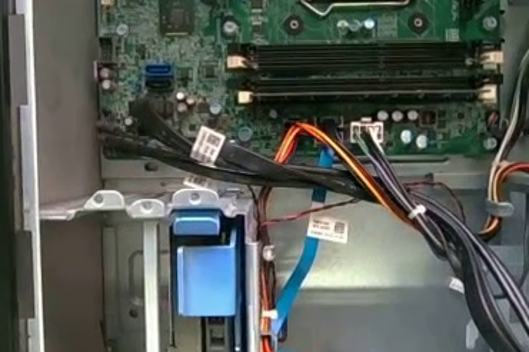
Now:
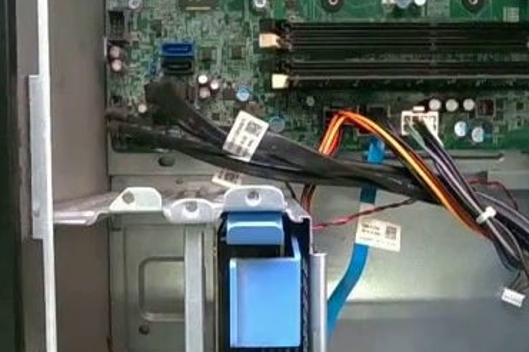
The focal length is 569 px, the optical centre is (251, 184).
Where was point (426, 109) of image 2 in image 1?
[374, 120]
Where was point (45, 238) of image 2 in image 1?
[33, 230]
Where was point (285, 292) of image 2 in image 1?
[222, 273]
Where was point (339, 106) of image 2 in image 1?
[296, 118]
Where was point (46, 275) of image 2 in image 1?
[34, 258]
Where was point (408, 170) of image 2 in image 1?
[350, 174]
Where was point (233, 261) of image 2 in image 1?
[180, 248]
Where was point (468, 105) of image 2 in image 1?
[412, 115]
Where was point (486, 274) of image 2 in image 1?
[435, 264]
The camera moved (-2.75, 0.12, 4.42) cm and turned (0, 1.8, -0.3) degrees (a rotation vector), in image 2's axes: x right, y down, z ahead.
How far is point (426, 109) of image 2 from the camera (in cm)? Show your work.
Same point in image 1: (374, 120)
Lens distortion: small
Corrected for the turn = (374, 120) rotated by (0, -1.8, 0.3) degrees = (356, 121)
Shift in x = 356 − 426 = -70 px
Pixels from centre = 356 − 251 = 105 px
Depth = (focal length × move right − pixels from centre × move ahead) ÷ shift = (569 × (-2.75) − 105 × 4.42) ÷ (-70) = (-1564.75 − 464.1) ÷ (-70) = -2028.85 ÷ (-70) = 29.0 cm
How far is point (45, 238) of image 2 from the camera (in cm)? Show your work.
Same point in image 1: (33, 230)
Lens distortion: small
Corrected for the turn = (33, 230) rotated by (0, -1.8, 0.3) degrees = (12, 229)
Shift in x = 12 − 45 = -33 px
Pixels from centre = 12 − 251 = -239 px
Depth = (focal length × move right − pixels from centre × move ahead) ÷ shift = (569 × (-2.75) − (-239) × 4.42) ÷ (-33) = (-1564.75 − (-1056.38)) ÷ (-33) = -508.37 ÷ (-33) = 15.4 cm
